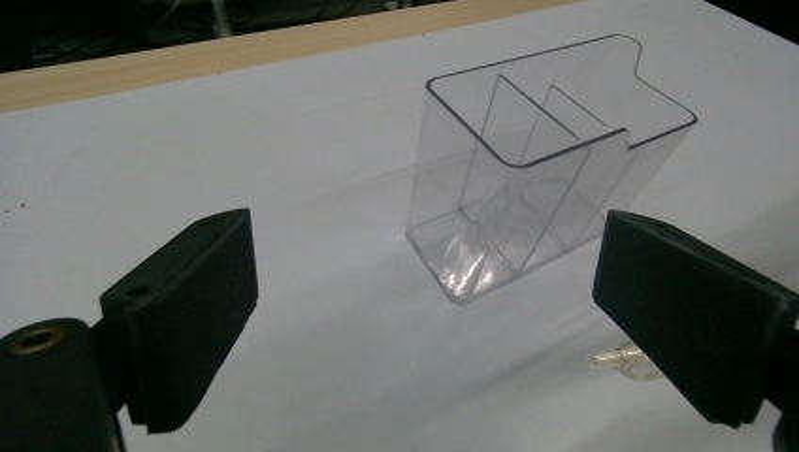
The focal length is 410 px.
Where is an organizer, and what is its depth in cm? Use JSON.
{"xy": [553, 132], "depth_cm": 21.1}
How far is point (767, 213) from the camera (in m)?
0.29
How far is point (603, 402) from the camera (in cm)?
19.7
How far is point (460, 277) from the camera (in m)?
0.21
